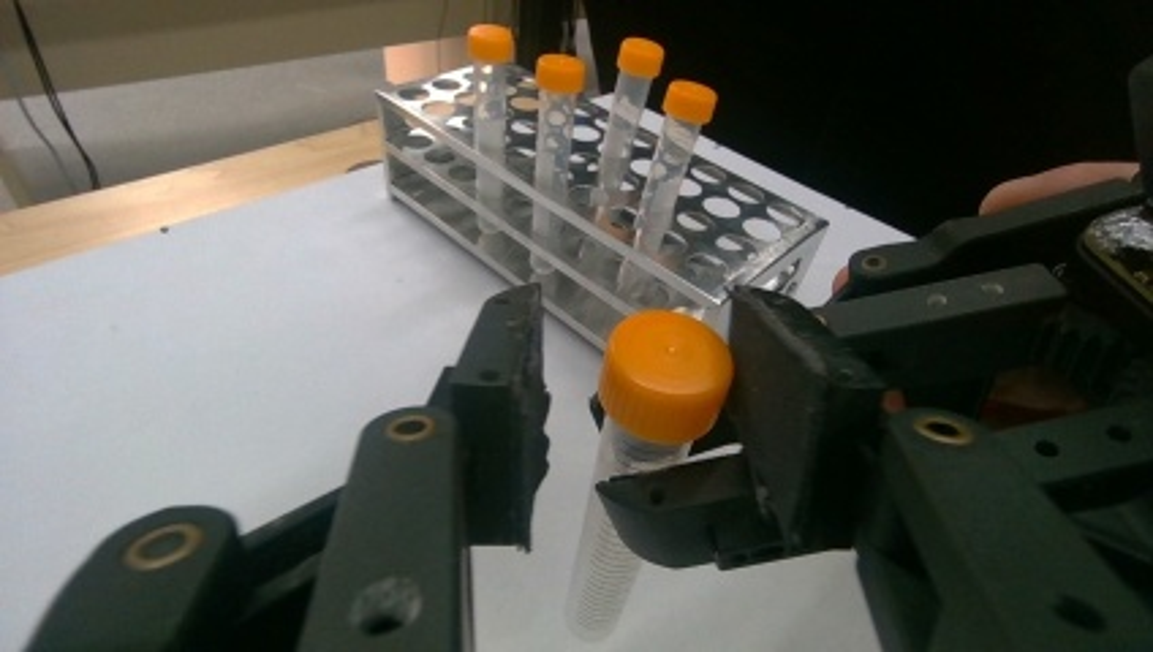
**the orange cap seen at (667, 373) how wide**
1.9cm

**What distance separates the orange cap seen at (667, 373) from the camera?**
8.8cm

